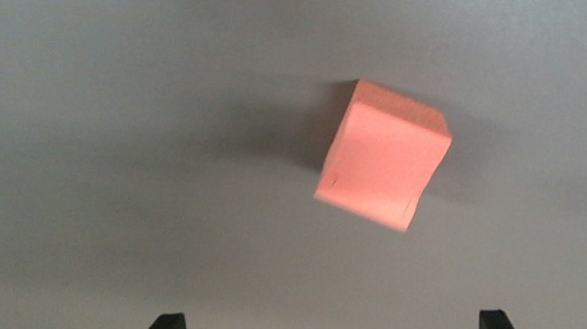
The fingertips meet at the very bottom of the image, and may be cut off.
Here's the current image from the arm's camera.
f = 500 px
Along the tool's pointing axis, how far past the tip is the orange block? No need to be exact.
13 cm more.
Using the camera on my hand, how far up or down is the orange block from where I point? No need to be exact.
4 cm up in the wrist view.
Does the end effector have to travel left to line up with the orange block? (yes/no)
No.
